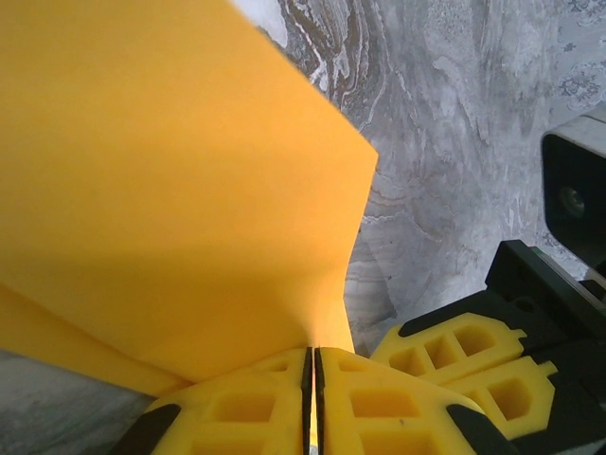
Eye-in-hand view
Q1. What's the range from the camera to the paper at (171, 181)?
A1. Depth: 5.9cm.

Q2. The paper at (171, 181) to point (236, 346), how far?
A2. Around 3.7cm, point to point.

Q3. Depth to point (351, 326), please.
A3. That's 12.8cm.

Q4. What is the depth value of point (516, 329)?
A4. That's 12.1cm.

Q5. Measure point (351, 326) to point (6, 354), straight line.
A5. Around 9.8cm.

